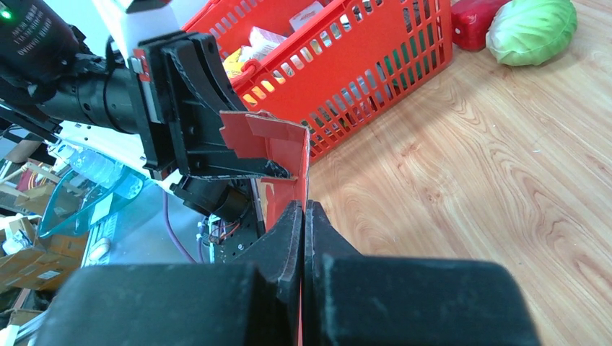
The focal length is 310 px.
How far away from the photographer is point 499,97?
0.447 m

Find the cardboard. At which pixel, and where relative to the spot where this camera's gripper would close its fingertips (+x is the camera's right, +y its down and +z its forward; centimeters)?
[280, 143], offset (-0.7, -3.4, 3.0)

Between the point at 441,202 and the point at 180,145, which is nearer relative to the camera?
the point at 180,145

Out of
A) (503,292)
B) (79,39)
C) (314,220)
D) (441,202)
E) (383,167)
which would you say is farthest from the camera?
(383,167)

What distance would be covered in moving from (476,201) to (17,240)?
307.4cm

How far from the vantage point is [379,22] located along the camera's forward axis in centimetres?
40.6

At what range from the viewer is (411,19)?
0.423m

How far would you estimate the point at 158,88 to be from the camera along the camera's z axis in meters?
0.197

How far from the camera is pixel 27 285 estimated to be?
2.626 meters

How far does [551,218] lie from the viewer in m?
0.344

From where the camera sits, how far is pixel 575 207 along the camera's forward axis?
0.337 metres

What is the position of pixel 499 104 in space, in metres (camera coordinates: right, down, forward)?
(0.283, -0.096, 0.443)

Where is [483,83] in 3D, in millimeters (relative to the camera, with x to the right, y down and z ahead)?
(278, -135, 473)

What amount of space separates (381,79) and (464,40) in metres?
0.153

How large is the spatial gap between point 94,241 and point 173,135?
0.834 meters

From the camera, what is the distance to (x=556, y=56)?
43.3 cm

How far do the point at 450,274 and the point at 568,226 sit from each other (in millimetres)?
407

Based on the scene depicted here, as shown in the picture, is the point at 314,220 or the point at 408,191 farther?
the point at 408,191
